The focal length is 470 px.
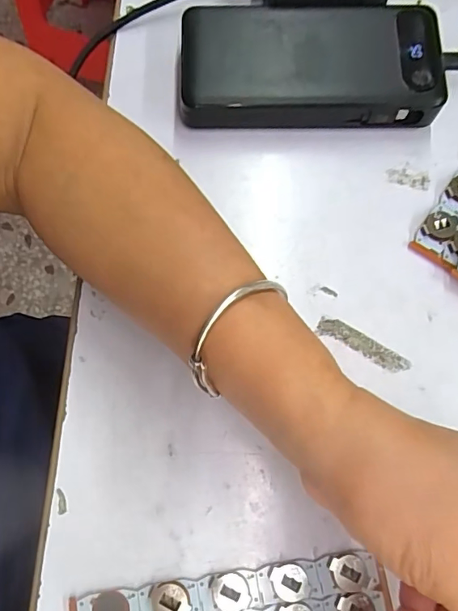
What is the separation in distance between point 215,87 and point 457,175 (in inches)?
6.20

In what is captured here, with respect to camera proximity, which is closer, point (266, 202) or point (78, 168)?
point (78, 168)

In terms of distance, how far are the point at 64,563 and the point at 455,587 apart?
179 millimetres

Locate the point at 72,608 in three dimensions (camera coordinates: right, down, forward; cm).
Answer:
(-7.9, 15.2, 21.7)

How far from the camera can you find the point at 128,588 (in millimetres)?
222

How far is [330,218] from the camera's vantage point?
0.984 feet

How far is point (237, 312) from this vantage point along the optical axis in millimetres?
192

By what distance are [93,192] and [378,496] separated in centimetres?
16.8

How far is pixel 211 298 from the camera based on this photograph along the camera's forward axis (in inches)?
7.67

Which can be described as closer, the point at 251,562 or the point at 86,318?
the point at 251,562

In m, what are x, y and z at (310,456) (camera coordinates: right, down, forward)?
(0.030, 0.058, 0.175)

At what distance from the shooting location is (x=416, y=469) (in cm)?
15.8

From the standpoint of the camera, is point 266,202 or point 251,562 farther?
point 266,202

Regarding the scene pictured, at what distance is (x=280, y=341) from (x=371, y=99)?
7.35 inches

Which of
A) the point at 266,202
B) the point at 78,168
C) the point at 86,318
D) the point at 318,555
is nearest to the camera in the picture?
the point at 78,168

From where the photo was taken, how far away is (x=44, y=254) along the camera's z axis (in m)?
1.090

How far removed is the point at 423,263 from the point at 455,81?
127mm

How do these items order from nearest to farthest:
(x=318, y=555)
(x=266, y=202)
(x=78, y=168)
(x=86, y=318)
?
(x=78, y=168) → (x=318, y=555) → (x=86, y=318) → (x=266, y=202)

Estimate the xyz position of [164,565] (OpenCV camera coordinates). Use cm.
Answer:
(-3.4, 13.4, 22.8)

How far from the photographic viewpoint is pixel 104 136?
8.65 inches

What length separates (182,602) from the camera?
219 millimetres

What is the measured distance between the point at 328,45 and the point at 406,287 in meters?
0.154

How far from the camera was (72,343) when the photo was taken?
0.262 metres
